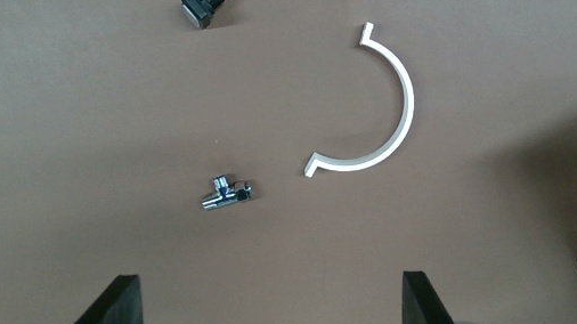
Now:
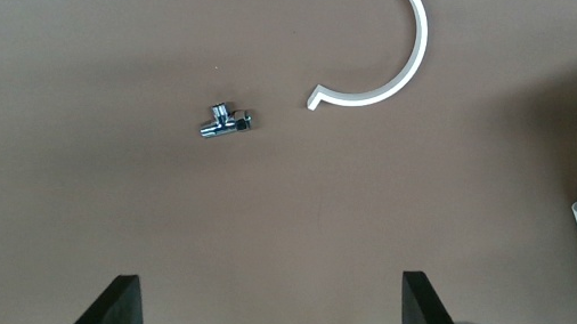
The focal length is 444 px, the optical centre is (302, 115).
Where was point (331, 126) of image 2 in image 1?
[329, 191]
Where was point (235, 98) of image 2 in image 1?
[235, 170]
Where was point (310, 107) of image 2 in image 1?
[308, 175]
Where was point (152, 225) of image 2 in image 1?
[156, 302]
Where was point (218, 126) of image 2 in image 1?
[219, 197]
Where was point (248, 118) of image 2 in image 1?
[248, 188]
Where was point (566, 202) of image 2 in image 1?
[572, 257]
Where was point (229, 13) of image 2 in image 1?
[227, 89]
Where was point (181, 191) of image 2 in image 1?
[185, 265]
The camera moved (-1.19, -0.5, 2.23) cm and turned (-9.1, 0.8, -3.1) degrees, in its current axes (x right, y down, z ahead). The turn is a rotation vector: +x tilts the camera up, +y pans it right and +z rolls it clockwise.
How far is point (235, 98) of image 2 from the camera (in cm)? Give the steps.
In image 1: (235, 170)
Lens distortion: small
With the camera's turn undone = (235, 170) rotated by (9.1, -0.8, 3.1) degrees = (228, 95)
Parallax in x = 228 - 235 = -7 px, too small to triangulate
Estimated depth: about 52.9 cm
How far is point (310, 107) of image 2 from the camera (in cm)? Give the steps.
In image 1: (308, 175)
Lens distortion: small
With the camera's turn undone = (308, 175) rotated by (9.1, -0.8, 3.1) degrees = (300, 104)
Parallax in x = 300 - 310 = -10 px
Pixels from centre = 300 - 302 = -2 px
Depth = (focal length * move right - pixels from centre * move ahead) / parallax = (444 * (-1.19) - (-2) * 2.23) / (-10) = (-528.36 - (-4.46)) / (-10) = -523.9 / (-10) = 52.4 cm
